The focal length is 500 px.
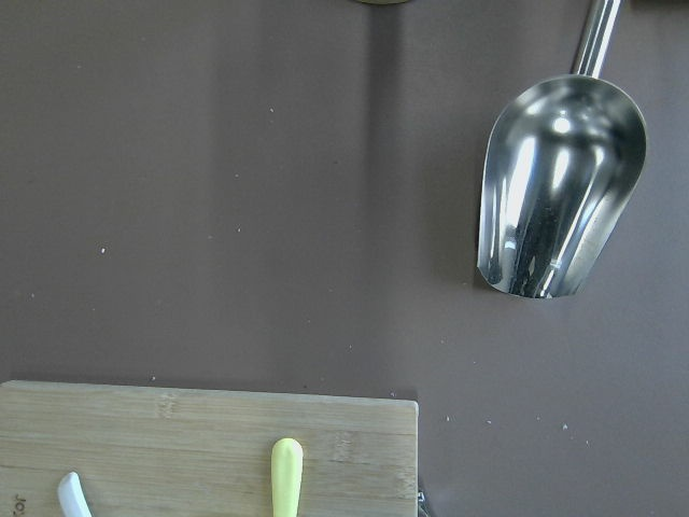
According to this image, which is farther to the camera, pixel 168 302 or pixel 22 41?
pixel 22 41

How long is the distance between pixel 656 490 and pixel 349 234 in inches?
10.81

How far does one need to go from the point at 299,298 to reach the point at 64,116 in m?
0.246

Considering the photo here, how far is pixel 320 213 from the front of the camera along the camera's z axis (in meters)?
0.375

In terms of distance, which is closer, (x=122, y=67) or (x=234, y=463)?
(x=234, y=463)

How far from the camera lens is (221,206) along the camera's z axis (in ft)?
1.264

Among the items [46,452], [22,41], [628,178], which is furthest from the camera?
[22,41]

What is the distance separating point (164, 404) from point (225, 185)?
6.72 inches

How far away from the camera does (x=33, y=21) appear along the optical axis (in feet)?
1.355

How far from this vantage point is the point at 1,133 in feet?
1.357

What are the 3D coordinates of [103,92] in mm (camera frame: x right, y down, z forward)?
(-196, -133, 402)

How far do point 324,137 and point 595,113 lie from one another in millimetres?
185

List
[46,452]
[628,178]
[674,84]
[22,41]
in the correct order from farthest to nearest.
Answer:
1. [22,41]
2. [46,452]
3. [674,84]
4. [628,178]

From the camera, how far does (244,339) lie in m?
0.379

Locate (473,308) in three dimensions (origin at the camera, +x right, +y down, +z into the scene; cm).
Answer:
(9.1, 3.7, 35.7)

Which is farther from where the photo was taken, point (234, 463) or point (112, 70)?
point (112, 70)

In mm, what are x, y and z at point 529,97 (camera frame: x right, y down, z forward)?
(117, -102, 317)

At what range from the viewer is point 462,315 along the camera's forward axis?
0.358 meters

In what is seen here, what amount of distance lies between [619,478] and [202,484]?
293mm

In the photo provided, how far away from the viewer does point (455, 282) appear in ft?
1.179

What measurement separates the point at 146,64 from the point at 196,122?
6.5 centimetres

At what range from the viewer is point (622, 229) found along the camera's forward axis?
0.345 meters

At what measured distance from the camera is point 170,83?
39.4cm
